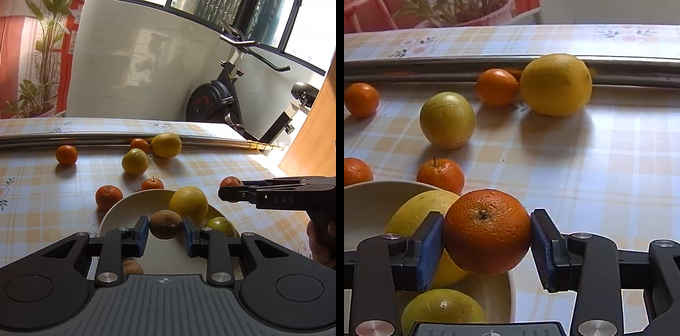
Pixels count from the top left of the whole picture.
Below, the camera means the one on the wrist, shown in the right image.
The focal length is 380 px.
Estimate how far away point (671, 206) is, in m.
0.233
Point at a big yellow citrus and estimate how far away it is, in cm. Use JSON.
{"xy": [556, 91], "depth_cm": 30.1}
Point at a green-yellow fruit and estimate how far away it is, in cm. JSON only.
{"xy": [448, 120], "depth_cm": 30.0}
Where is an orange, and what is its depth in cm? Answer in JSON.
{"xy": [487, 230], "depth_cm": 12.9}
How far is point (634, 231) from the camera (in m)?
0.227
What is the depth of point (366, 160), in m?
0.335
